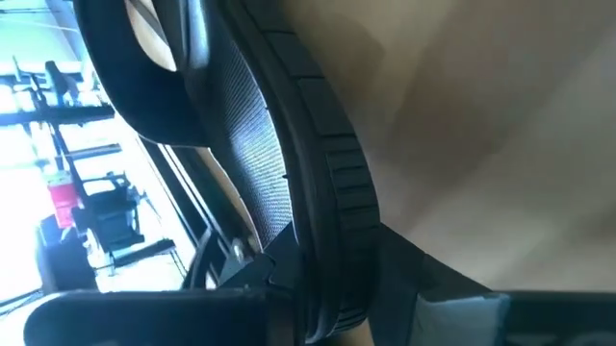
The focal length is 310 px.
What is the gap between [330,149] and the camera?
8.3 centimetres

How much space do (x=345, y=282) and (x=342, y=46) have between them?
10.6 centimetres

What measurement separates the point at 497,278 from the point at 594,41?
3.24 inches

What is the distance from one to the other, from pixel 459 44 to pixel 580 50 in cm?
3.3

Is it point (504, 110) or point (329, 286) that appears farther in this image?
point (504, 110)

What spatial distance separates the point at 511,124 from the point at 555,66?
20 millimetres

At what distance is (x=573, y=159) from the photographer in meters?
0.092

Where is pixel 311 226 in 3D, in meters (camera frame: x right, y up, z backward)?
(0.000, -0.013, -0.080)

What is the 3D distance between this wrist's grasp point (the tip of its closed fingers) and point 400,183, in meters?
0.044

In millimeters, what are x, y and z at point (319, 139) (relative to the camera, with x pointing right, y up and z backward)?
(2, 10, -83)

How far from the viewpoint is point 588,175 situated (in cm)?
9.0

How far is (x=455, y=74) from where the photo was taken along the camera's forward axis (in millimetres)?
110

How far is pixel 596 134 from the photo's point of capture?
86 millimetres

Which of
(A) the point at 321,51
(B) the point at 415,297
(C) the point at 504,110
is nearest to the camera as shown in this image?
(B) the point at 415,297

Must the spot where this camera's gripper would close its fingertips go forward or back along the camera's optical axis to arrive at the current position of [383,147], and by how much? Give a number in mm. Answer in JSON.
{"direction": "forward", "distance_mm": 30}

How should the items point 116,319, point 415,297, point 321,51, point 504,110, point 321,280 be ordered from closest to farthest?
point 116,319, point 415,297, point 321,280, point 504,110, point 321,51

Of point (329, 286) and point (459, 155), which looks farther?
point (459, 155)

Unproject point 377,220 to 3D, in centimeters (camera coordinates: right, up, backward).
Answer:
(1.8, -1.2, -8.4)

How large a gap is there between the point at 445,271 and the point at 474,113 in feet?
0.218

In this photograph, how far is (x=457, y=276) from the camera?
64 millimetres

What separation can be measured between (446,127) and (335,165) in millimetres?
58

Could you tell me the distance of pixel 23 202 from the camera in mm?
2822

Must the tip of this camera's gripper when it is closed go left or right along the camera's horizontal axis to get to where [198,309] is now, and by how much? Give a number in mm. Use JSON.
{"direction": "left", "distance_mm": 22}

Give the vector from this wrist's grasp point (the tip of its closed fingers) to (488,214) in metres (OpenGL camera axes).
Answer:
(0.055, 0.005, -0.004)

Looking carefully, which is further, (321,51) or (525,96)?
(321,51)

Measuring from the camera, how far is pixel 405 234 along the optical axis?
0.468 feet

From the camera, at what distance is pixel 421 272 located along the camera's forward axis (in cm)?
6.5
